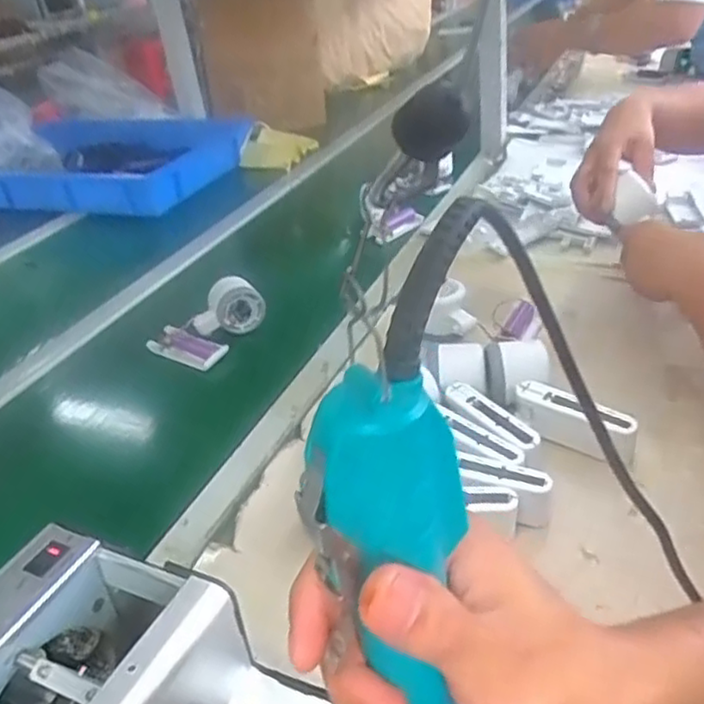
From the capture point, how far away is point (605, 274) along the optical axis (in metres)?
0.86

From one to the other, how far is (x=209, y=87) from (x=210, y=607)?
155.1 cm

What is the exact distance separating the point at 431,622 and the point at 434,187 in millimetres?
1023

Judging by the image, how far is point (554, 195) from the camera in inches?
40.31

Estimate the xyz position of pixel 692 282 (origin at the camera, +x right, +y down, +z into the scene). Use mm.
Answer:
(313, -64, 632)

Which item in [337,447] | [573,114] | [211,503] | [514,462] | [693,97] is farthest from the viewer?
[573,114]

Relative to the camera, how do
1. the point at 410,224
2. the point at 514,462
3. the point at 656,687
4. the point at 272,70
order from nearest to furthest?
the point at 656,687, the point at 514,462, the point at 410,224, the point at 272,70

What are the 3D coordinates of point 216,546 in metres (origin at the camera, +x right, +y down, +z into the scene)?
(-0.107, 0.154, 0.541)

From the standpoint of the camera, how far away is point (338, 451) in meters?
0.20

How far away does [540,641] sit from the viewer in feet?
0.78

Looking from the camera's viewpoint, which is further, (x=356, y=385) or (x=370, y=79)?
(x=370, y=79)

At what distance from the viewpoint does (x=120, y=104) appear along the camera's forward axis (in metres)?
1.61

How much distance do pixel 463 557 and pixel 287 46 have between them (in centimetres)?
153.2

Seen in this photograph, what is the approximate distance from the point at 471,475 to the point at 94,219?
1051 millimetres

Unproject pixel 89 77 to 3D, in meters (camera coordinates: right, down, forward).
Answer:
(-0.625, -0.654, 1.632)

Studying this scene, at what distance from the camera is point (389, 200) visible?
106.8 centimetres

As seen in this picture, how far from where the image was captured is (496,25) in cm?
114.4

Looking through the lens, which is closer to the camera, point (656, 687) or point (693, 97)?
point (656, 687)

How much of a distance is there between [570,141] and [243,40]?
76.5cm

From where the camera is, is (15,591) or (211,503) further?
(211,503)

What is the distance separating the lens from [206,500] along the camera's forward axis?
0.59m

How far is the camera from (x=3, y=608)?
332 millimetres

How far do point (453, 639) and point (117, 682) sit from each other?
0.16m
